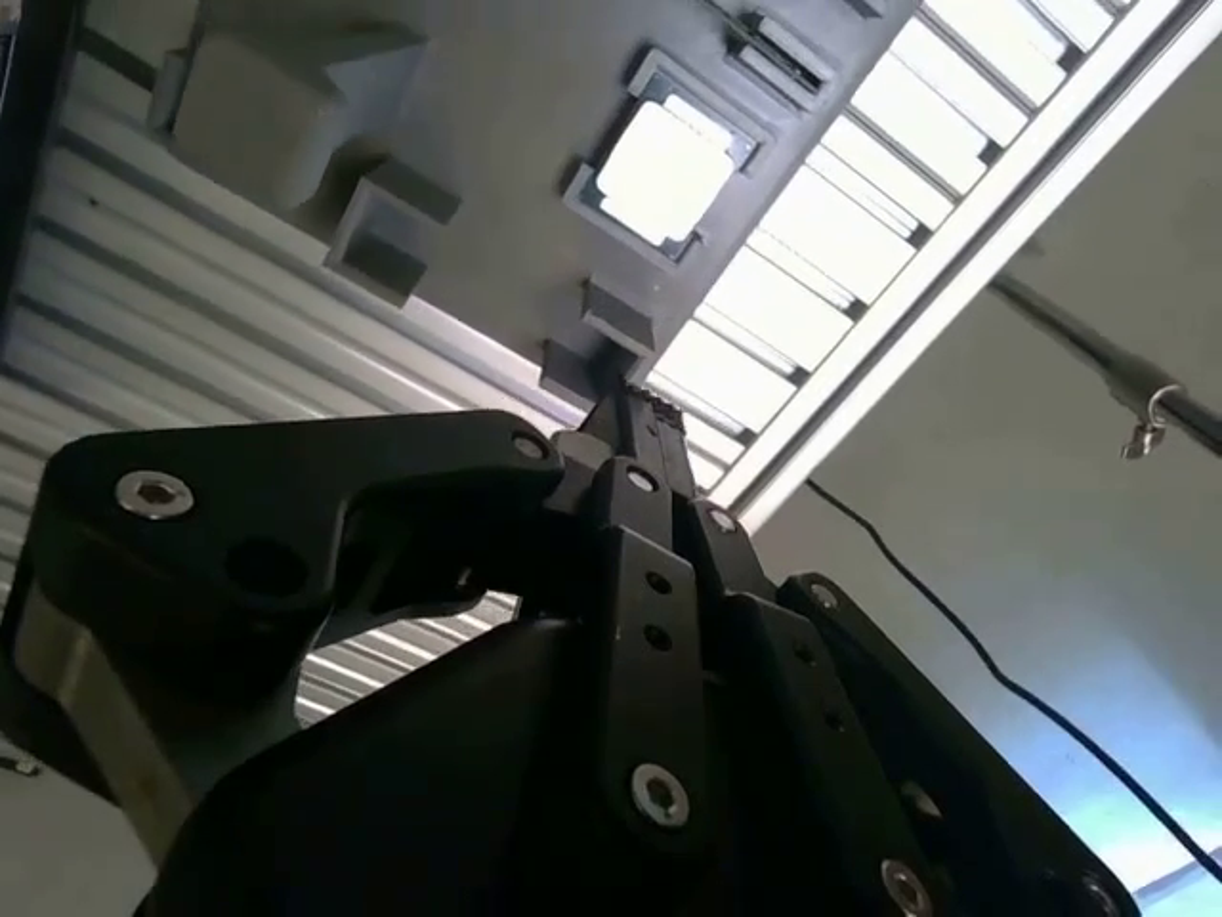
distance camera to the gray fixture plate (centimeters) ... 28.6
